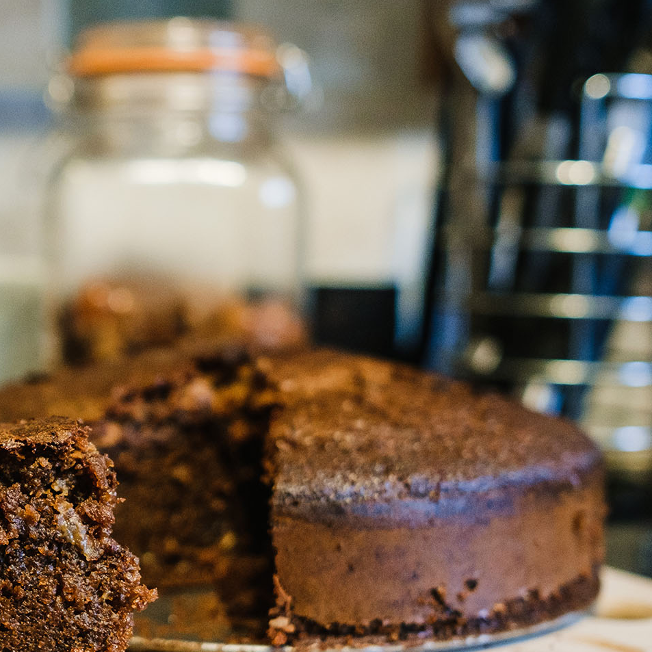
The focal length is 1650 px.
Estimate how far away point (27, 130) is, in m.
0.853
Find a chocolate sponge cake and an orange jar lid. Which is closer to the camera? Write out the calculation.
Chocolate sponge cake: at (331, 494), depth ≈ 53.9 cm
Orange jar lid: at (174, 48), depth ≈ 71.6 cm
Depths: 53.9 < 71.6
Answer: chocolate sponge cake
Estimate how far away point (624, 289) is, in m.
0.751
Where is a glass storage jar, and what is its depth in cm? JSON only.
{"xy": [174, 185], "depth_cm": 77.2}
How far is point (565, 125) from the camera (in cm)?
74.0
